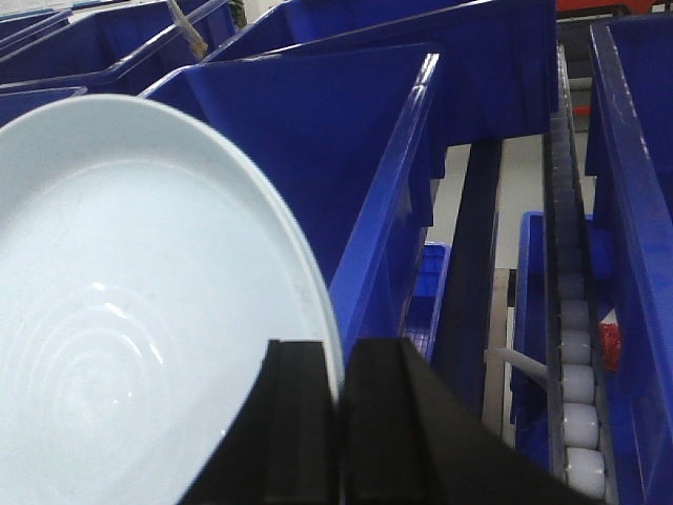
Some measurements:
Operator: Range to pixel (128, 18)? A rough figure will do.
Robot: 122 centimetres
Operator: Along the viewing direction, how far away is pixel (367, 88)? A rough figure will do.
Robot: 63 centimetres
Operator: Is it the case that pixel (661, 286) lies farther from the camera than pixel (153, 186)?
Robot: Yes
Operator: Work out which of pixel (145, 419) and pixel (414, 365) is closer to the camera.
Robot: Pixel (414, 365)
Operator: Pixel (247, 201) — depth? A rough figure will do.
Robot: 15 centimetres
